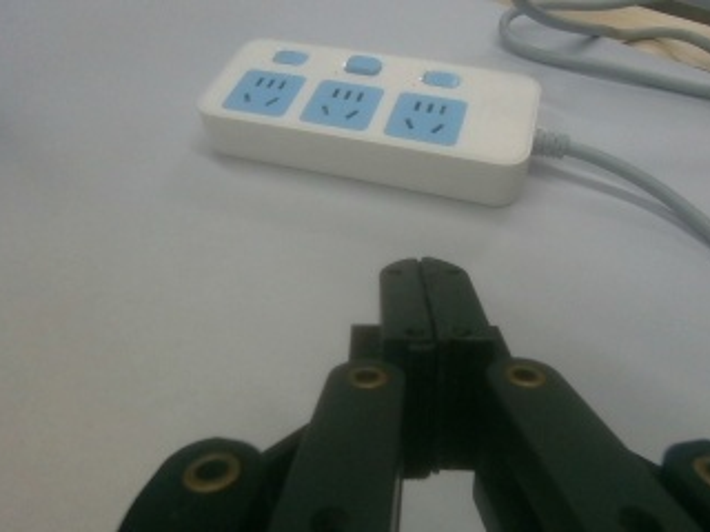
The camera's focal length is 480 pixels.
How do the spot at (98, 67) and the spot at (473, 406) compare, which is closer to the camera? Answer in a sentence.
I'd say the spot at (473, 406).
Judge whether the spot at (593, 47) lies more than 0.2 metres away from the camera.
yes
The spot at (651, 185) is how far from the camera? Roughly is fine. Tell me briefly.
0.22 metres, roughly.
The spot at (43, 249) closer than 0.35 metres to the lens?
yes
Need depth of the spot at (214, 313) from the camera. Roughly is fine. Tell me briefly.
Looks like 0.21 metres.
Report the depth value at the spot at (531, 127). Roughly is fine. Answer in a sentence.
I'd estimate 0.22 metres.
